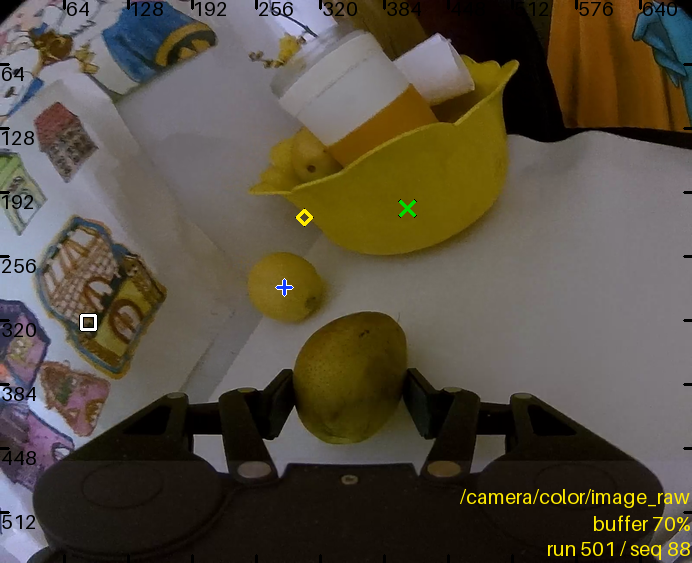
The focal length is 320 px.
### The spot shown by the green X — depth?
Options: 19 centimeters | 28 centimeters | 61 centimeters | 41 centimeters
19 centimeters

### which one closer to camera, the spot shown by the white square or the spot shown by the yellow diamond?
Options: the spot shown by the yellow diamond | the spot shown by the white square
the spot shown by the white square

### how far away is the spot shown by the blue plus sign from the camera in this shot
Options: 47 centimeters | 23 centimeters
23 centimeters

